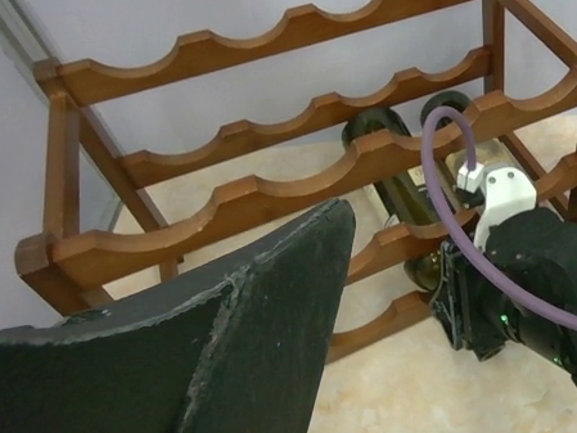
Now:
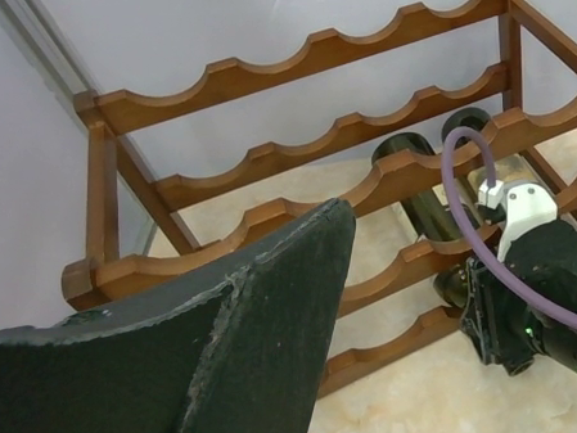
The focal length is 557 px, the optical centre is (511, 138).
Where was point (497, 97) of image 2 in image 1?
[479, 81]
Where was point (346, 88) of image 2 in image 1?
[324, 67]
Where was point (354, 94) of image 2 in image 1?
[332, 73]
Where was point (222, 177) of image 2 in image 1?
[193, 155]
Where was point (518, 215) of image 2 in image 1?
[497, 200]
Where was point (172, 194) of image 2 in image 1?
[139, 171]
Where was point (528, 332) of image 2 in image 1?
[504, 319]
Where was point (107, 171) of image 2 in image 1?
[68, 143]
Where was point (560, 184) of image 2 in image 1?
[539, 171]
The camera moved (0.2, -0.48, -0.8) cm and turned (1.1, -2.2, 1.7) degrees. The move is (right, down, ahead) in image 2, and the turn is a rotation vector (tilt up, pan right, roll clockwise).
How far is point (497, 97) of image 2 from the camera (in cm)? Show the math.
Match in image 1: (479, 81)
Lens distortion: small
Corrected for the turn = (479, 81) rotated by (-1.1, 2.2, -1.7) degrees = (499, 93)
Disparity in y = 93 - 97 = -4 px, too small to triangulate
Depth by eye ≈ 74.6 cm
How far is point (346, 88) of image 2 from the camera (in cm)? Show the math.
Match in image 1: (324, 67)
Lens distortion: small
Corrected for the turn = (324, 67) rotated by (-1.1, 2.2, -1.7) degrees = (346, 84)
Disparity in y = 84 - 88 = -4 px, too small to triangulate
Depth by eye ≈ 73.9 cm
